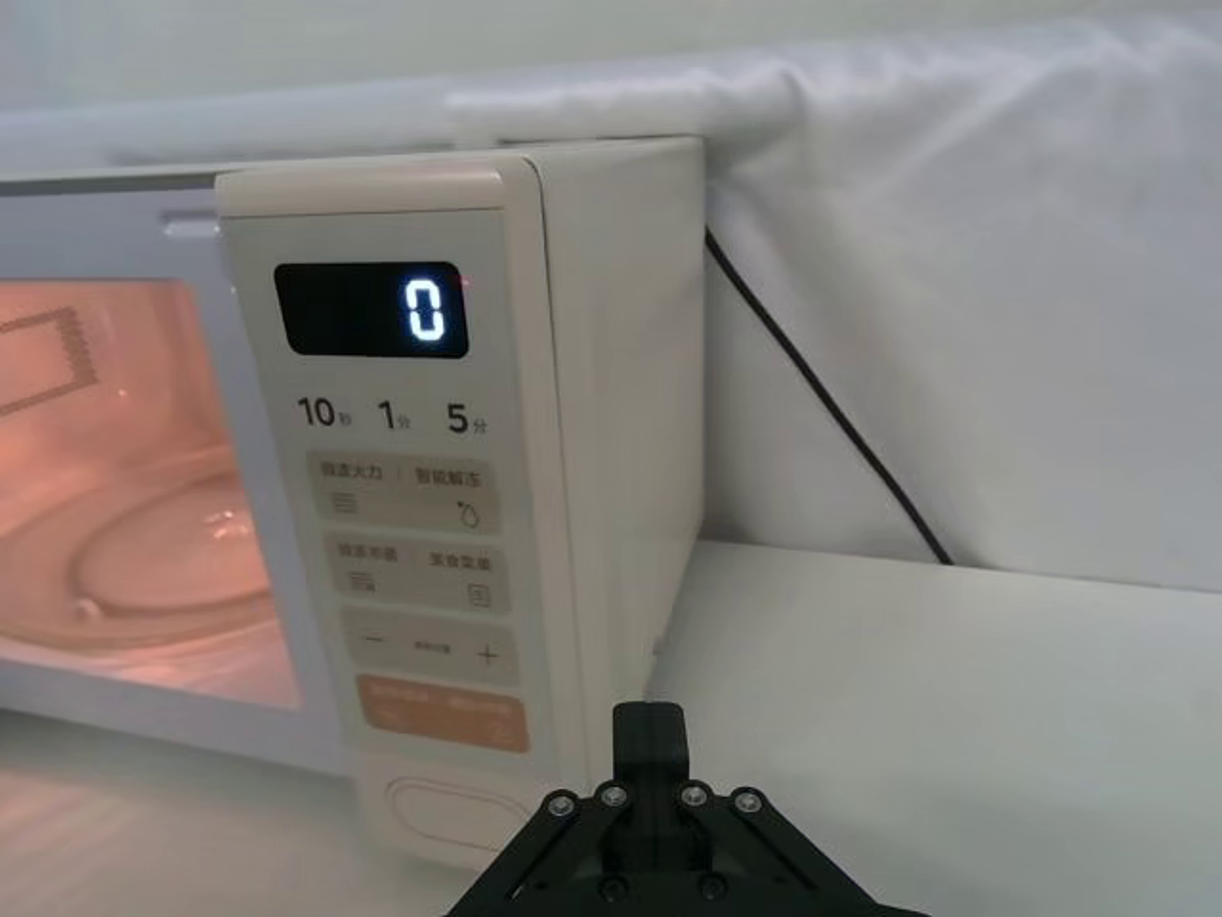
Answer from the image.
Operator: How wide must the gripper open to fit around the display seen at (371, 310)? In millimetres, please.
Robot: I'd put it at 24 millimetres.
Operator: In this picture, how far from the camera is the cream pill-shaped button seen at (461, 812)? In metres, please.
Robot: I'd estimate 0.261 metres.
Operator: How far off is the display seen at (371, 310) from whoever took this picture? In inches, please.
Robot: 7.5 inches.
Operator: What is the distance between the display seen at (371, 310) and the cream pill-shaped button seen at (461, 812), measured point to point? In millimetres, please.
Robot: Best guess: 175 millimetres.
